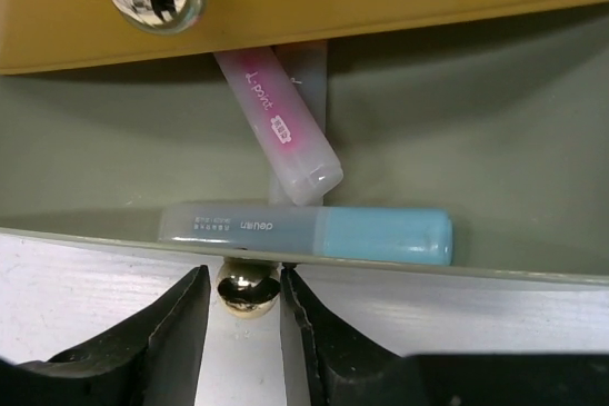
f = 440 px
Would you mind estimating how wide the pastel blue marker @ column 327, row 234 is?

18 millimetres

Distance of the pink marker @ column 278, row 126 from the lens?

167 millimetres

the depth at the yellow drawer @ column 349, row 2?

100 millimetres

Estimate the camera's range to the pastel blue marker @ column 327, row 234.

158 millimetres

